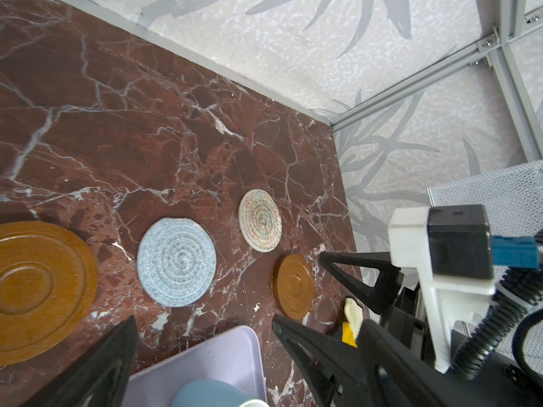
L/R of the glossy amber-brown saucer-shaped coaster at (9, 290) w.r.t. gripper:
Left
TCP to the glossy amber-brown saucer-shaped coaster at (9, 290) along tool axis:
8.4 cm
the cream spiral coaster at (260, 221) left or right of hand:
Right
the cream spiral coaster at (260, 221) distance to camera:
41.0 cm
